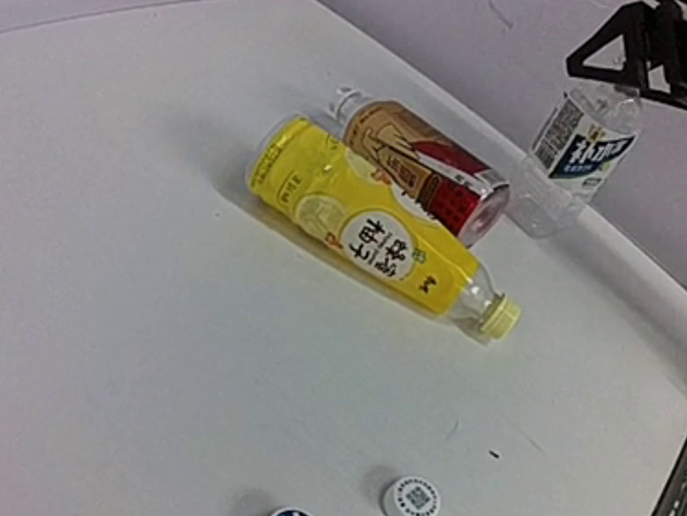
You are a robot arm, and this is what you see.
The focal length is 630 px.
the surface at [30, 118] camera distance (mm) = 464
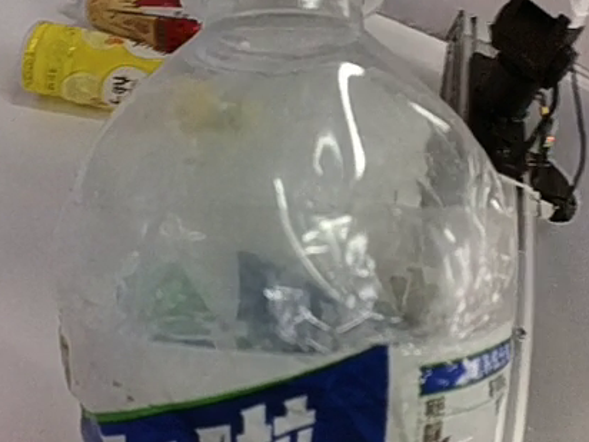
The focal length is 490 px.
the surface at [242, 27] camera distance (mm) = 62
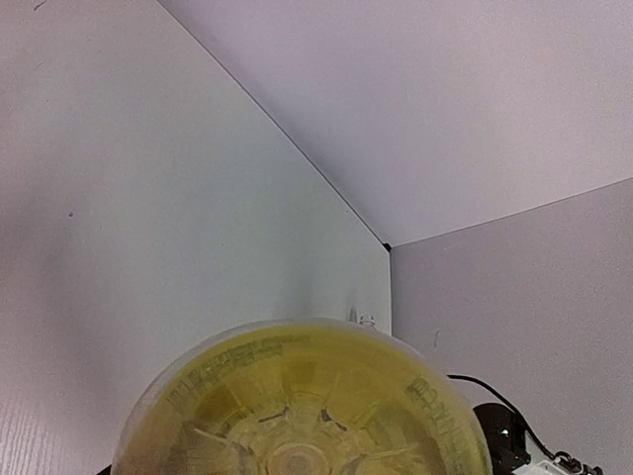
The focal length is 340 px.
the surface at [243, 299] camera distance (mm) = 430
